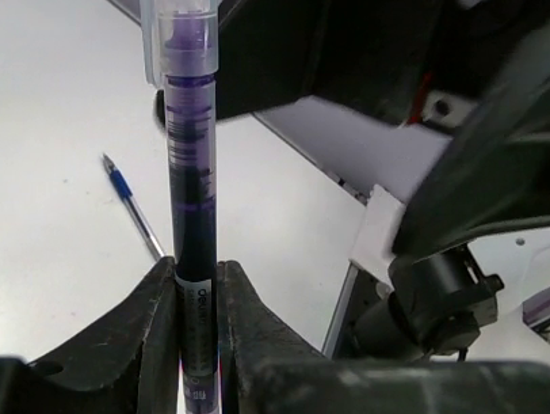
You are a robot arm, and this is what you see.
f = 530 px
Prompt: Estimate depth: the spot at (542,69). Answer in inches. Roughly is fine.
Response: 4 in

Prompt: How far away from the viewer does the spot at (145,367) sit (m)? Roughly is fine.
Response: 0.08 m

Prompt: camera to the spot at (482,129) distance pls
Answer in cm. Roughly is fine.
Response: 11 cm

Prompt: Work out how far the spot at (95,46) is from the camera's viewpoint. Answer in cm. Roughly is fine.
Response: 61 cm

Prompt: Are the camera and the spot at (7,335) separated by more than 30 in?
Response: No

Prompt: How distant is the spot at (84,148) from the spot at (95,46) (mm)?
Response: 180 mm

